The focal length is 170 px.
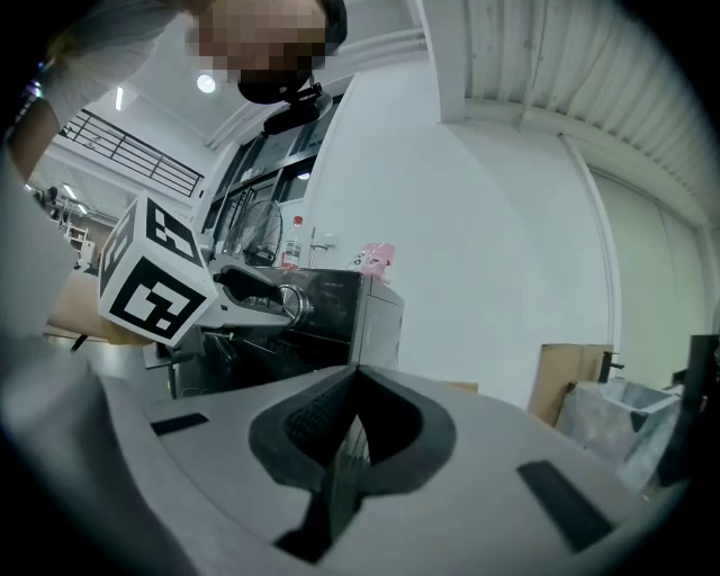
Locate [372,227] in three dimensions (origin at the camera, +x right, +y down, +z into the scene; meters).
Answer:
(0.087, -0.368, 1.070)

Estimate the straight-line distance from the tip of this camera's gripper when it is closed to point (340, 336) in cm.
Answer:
11.5

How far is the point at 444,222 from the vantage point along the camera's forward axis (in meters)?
0.910

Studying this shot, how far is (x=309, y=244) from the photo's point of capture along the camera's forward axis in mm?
1192

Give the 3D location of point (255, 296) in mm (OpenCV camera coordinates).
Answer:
(-147, 17, 220)

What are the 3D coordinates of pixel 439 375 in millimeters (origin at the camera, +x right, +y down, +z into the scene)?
(427, 486, 800)

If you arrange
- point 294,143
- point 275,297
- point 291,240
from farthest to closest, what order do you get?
point 294,143
point 291,240
point 275,297

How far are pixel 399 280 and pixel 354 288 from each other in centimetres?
77.0

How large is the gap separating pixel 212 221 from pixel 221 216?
812 mm

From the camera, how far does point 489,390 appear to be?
2.247 feet

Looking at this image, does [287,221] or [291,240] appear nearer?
[291,240]

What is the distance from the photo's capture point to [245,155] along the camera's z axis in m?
2.876

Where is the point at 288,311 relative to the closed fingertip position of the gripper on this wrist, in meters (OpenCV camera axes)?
(-0.092, -0.016, 0.119)

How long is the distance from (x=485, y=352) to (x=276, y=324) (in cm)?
98.1

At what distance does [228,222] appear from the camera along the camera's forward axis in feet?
8.061

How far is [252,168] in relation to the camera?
9.236 feet

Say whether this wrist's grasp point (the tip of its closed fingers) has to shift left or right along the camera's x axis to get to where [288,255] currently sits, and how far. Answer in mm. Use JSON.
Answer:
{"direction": "left", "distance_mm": 210}

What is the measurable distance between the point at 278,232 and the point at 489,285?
2.118 m

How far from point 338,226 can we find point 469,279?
90.7 centimetres

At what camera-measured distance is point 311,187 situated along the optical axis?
1351 mm

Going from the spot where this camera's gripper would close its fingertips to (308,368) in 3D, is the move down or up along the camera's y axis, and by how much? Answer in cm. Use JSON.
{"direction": "down", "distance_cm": 6.7}

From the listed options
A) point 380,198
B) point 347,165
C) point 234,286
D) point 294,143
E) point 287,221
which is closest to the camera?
point 234,286

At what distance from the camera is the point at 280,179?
6.642ft

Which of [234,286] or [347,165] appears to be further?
[347,165]

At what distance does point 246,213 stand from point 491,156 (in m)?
2.909

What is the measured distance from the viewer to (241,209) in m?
2.272

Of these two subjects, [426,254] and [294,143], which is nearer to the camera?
[426,254]
